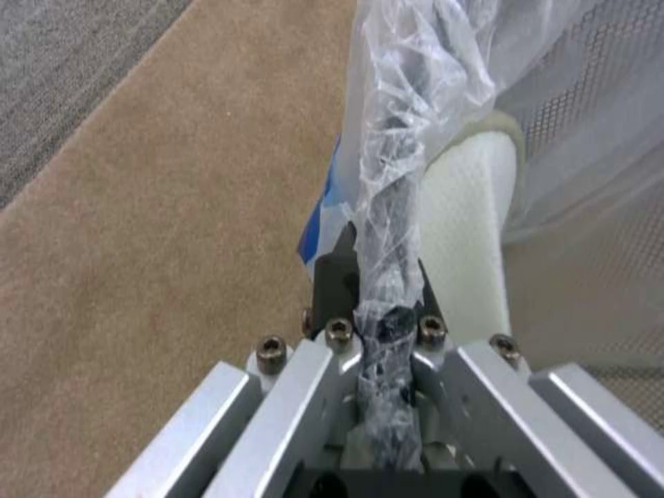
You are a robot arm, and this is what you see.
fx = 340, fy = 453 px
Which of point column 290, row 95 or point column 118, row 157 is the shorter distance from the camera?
Point column 118, row 157.
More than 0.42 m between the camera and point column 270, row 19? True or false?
True.
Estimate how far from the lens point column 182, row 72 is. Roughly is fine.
0.50 m.
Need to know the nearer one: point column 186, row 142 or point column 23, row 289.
Point column 23, row 289.
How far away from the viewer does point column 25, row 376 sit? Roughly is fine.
0.33 m.
